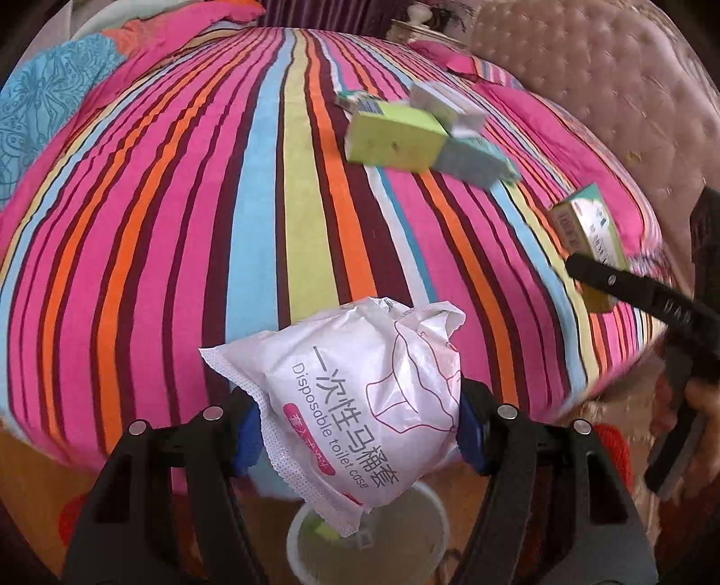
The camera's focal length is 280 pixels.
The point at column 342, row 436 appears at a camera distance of 83mm.
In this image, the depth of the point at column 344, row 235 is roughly 197mm.
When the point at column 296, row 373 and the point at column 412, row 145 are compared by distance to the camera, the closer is the point at column 296, row 373.
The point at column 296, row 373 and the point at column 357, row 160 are 221mm apart.
